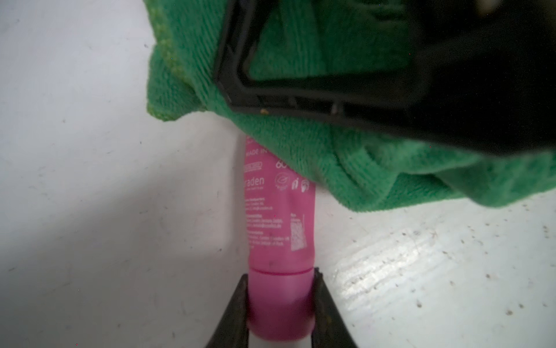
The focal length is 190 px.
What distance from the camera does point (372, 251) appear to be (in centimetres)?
9.6

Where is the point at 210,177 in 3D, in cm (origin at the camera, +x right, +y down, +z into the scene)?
(-3.6, 0.3, 10.4)

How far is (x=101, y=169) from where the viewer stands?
0.349ft

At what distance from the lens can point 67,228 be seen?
0.339ft

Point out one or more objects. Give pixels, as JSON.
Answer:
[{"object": "cloth", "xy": [300, 144]}]

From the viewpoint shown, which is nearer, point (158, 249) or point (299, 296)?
point (299, 296)

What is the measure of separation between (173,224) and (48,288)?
0.233 feet

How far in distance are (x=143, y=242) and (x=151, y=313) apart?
33 millimetres

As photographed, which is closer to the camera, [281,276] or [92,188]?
[281,276]

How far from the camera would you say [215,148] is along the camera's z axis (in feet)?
0.35

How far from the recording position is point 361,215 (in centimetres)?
9.8

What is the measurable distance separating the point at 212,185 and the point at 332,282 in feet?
0.25

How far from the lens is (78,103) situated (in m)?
0.11

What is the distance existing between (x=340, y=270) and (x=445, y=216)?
58 millimetres

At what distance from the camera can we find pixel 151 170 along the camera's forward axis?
0.346ft

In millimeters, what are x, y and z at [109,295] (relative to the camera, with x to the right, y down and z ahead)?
(-85, 59, 99)

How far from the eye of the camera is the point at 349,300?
0.309ft
